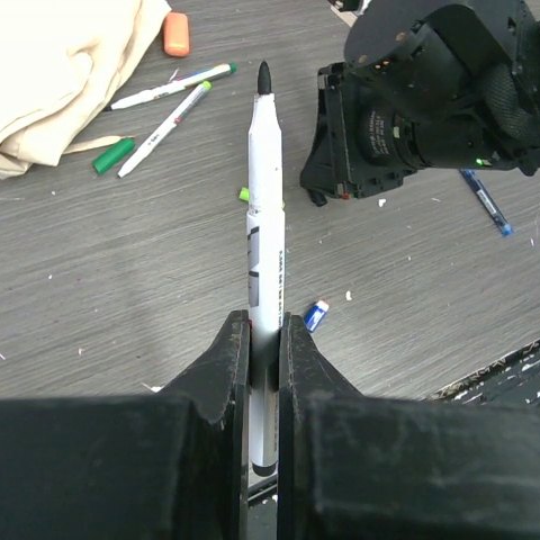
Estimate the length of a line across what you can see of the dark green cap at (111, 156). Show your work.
Actual size ≈ 4.3 cm
Endpoints: (95, 169), (133, 140)
Size in the image = √((133 - 95)² + (169 - 140)²) = 48 px
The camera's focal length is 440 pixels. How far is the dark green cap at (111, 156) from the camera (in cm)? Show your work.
Depth = focal length × actual size / size in the image = 440 × 4.3 / 48 = 39.4 cm
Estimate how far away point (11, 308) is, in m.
0.34
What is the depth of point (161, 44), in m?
0.43
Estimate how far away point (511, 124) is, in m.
0.22
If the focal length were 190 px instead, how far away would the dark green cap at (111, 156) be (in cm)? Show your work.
Depth = focal length × actual size / size in the image = 190 × 4.3 / 48 = 17.0 cm
